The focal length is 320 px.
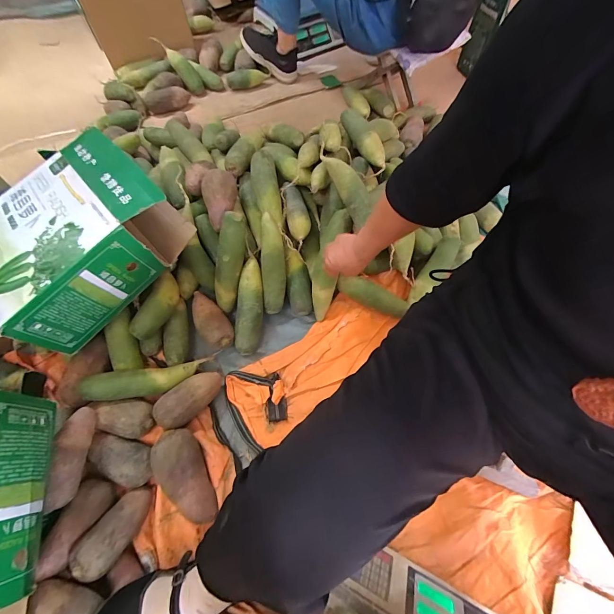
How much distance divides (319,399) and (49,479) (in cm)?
47.4

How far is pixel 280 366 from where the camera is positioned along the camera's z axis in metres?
0.72

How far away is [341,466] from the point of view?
27.7 cm

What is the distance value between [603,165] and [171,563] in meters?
0.75

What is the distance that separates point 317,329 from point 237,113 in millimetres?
898

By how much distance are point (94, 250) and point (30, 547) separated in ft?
1.42

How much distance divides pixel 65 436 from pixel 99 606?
10.04 inches

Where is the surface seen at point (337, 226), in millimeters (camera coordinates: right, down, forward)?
(65, -174, 701)

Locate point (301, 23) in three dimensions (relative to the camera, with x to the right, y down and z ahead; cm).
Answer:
(-2.2, -113.5, 129.8)

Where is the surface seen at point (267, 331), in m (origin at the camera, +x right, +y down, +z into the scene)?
(-0.094, 0.059, 0.766)

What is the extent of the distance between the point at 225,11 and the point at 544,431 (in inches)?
76.55

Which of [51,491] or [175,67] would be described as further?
[175,67]

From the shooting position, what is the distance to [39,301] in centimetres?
53.3

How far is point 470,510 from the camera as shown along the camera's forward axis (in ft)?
1.83

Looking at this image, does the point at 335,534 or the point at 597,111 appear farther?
the point at 335,534

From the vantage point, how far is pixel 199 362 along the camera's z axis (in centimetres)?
70.0

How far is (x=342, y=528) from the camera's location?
248mm

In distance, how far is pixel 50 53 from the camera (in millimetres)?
1372

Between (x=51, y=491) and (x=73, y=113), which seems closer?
(x=51, y=491)

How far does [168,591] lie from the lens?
19.12 inches

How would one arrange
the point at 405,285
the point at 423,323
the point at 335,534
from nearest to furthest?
the point at 335,534 → the point at 423,323 → the point at 405,285

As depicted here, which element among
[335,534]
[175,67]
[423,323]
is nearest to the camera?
[335,534]

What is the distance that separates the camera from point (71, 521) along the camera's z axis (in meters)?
0.53
